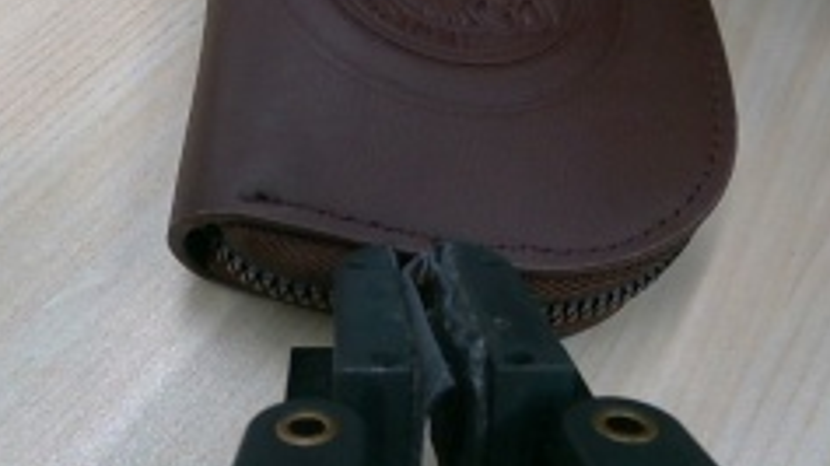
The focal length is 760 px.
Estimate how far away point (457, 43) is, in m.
0.11
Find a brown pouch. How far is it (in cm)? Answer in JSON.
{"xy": [464, 71], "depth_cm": 10.7}
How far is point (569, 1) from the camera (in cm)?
11.6
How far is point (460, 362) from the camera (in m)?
0.08
